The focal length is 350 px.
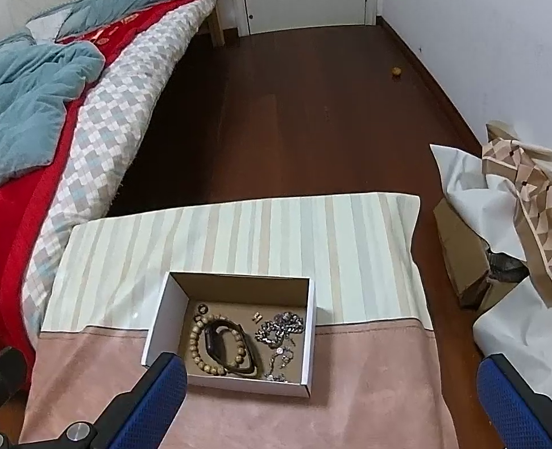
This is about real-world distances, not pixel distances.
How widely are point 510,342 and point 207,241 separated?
66.5 centimetres

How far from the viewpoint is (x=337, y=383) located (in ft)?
1.217

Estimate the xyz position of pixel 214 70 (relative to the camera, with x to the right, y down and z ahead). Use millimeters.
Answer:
(-378, -887, 1883)

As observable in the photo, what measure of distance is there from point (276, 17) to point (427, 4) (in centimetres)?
111.6

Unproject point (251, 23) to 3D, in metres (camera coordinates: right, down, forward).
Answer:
(-0.214, -1.377, 2.124)

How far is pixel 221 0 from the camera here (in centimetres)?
196.6

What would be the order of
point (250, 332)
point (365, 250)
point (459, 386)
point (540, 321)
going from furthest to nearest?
point (459, 386), point (540, 321), point (365, 250), point (250, 332)

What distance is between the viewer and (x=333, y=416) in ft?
1.138

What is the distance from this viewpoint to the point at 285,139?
1382 millimetres

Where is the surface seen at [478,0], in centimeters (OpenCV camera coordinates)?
(64.8, -80.4, 87.9)

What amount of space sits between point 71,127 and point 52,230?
0.323 metres

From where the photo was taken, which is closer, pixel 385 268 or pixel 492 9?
pixel 385 268

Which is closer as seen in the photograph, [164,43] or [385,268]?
[385,268]

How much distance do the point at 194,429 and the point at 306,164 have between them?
1.045m

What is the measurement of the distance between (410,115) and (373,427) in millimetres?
1367

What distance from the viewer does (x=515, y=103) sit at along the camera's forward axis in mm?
837

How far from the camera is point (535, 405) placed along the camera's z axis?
0.063m

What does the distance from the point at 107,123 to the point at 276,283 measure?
25.68 inches

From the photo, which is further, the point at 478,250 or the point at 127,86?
the point at 127,86

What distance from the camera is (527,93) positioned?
0.760 meters

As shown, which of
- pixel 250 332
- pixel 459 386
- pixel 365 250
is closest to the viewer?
pixel 250 332

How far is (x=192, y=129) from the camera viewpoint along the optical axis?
1.525 meters

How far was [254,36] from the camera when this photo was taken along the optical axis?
2.169m
